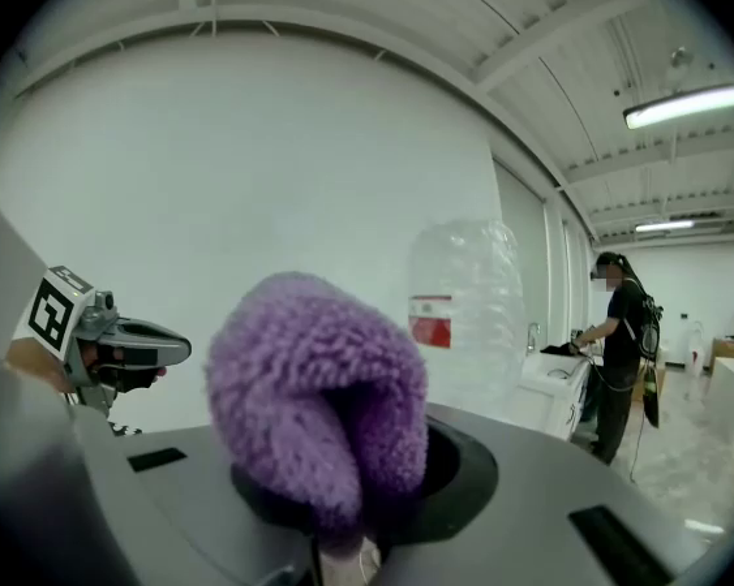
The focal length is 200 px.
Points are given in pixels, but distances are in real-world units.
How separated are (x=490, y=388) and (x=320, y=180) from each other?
83.4cm

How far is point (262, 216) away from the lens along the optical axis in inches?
24.10

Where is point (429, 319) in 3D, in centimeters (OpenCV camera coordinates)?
(12.1, 5.2, 36.6)

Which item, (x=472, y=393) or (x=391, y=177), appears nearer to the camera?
(x=472, y=393)

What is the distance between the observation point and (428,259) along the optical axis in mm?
405

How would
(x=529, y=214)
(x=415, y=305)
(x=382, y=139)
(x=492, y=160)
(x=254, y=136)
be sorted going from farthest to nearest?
(x=529, y=214)
(x=492, y=160)
(x=382, y=139)
(x=254, y=136)
(x=415, y=305)

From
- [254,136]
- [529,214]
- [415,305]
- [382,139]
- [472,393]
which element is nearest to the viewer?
[472,393]

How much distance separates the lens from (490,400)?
1.032 ft

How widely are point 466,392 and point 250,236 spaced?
736 millimetres

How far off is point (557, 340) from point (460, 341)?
2557mm

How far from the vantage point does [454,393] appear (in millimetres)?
316

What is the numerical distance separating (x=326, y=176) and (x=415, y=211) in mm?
415

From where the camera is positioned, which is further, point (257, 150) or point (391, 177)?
point (391, 177)

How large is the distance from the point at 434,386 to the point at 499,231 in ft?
1.10

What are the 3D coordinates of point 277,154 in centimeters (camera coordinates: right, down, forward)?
(-34.5, -52.7, 62.7)

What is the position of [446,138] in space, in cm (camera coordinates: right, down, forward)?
(47.5, -94.9, 97.1)

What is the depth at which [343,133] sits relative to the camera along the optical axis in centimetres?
72.8

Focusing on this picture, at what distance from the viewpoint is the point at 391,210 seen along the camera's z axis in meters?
0.80

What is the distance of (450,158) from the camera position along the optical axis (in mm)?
970

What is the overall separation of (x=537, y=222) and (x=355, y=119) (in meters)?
2.26

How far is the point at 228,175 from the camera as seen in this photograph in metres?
0.56

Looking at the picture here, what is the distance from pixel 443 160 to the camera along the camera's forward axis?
3.100 ft

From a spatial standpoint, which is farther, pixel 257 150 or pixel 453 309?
pixel 257 150
